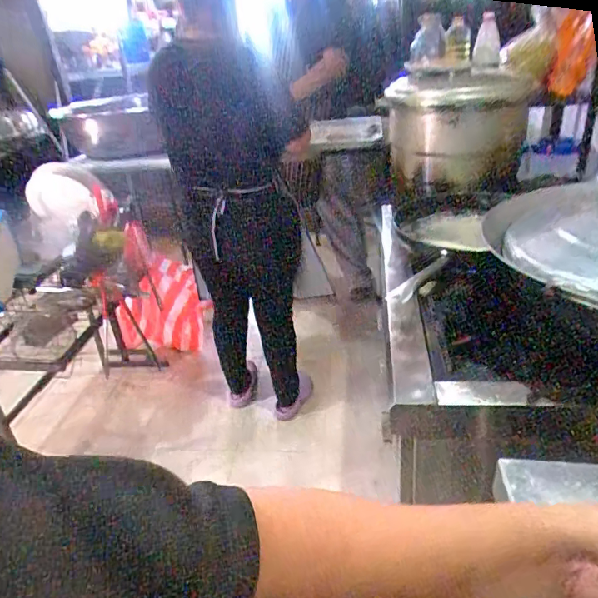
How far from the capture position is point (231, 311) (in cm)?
217.3

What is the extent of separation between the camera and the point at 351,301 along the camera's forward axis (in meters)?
2.550

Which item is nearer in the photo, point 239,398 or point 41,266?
point 41,266

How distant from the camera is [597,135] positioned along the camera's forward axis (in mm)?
1605

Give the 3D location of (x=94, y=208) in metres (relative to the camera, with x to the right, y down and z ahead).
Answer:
(-0.694, -0.307, 1.666)

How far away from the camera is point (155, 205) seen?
1830mm

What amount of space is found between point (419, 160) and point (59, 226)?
1.253m

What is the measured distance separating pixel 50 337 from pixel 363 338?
4.790ft

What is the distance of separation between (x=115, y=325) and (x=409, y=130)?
4.348ft

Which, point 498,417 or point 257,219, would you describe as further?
point 257,219

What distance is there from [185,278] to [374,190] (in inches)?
43.03

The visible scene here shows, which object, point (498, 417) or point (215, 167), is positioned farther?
point (215, 167)

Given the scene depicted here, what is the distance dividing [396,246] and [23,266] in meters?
0.993

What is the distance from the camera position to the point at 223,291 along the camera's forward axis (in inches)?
84.13

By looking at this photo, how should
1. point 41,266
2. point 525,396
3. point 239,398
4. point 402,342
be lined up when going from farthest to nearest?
point 239,398 > point 41,266 > point 402,342 > point 525,396

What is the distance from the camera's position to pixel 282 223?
185.5cm

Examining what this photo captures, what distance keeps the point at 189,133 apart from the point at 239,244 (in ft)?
2.066

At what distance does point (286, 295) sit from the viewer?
201.8 centimetres

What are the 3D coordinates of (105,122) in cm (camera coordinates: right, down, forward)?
(-69.5, -63.2, 176.0)

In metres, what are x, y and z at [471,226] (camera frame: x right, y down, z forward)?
(0.425, -0.177, 1.208)

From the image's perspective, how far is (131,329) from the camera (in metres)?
1.945

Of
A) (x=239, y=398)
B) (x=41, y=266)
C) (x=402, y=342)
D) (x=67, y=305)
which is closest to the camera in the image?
(x=402, y=342)

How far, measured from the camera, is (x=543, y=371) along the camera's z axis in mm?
688
